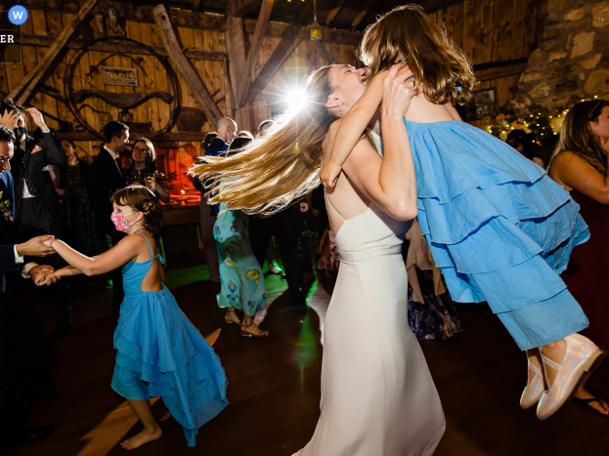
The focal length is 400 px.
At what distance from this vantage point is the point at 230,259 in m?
3.30

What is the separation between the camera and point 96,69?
6245 mm

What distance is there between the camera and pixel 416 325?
3159 mm

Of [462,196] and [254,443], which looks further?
[254,443]

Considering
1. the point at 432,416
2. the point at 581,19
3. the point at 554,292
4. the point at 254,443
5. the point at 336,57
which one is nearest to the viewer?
the point at 554,292

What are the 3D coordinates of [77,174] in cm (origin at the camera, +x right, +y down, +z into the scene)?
(-274, -65, 477)

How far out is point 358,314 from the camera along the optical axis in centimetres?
132

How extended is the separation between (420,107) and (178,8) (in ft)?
23.0

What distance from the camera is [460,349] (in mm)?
2929

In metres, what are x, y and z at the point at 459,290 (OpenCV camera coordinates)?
(0.47, 0.19, 1.22)

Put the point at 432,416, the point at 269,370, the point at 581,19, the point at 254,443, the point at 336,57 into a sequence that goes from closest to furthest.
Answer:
the point at 432,416, the point at 254,443, the point at 269,370, the point at 581,19, the point at 336,57

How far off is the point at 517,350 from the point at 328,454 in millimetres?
2149

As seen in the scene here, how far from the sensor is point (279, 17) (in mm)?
7650

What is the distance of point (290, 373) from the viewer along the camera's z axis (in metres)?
2.65

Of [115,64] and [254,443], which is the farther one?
[115,64]

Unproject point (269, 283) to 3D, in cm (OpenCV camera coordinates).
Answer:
(-43, 68, 488)

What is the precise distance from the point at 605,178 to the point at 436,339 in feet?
5.32

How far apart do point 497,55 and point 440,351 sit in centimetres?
600

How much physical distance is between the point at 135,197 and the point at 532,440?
2278 mm

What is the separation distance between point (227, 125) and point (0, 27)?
4191mm

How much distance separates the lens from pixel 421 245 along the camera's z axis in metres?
2.96

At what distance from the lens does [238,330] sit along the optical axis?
344cm
